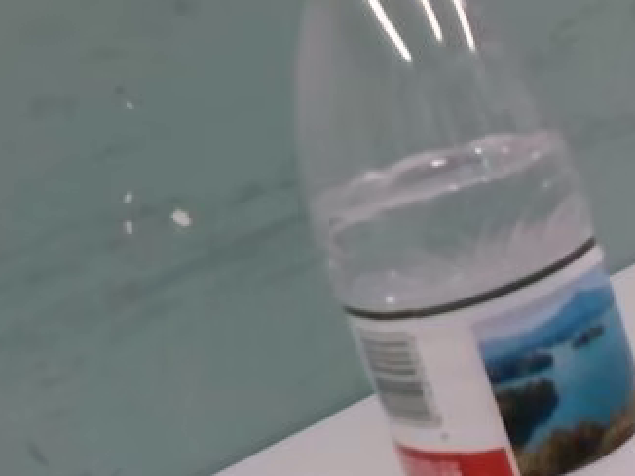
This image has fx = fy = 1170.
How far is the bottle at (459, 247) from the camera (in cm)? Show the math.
True size ~ 6.2 cm
Edge pixels: (334, 289), (587, 205)
Size in pixels = sqrt((587 - 334)**2 + (289 - 205)**2) = 267 px
Distance = focal length * true size / size in pixels = 1170 * 6.2 / 267 = 27.2 cm
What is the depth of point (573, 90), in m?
0.65
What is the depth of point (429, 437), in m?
0.28
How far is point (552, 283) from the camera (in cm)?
26.3
